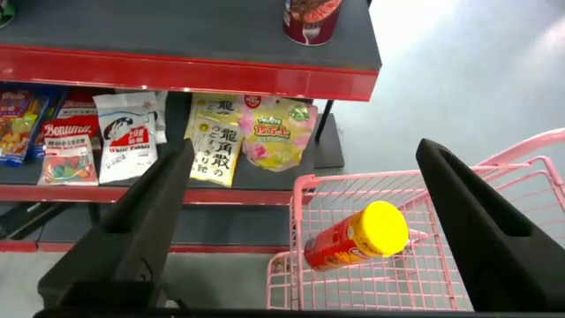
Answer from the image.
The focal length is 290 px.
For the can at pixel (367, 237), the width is 5.9 centimeters.
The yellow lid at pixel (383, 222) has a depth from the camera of 37.6 centimeters.
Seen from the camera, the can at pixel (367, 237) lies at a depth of 36.4 centimeters.
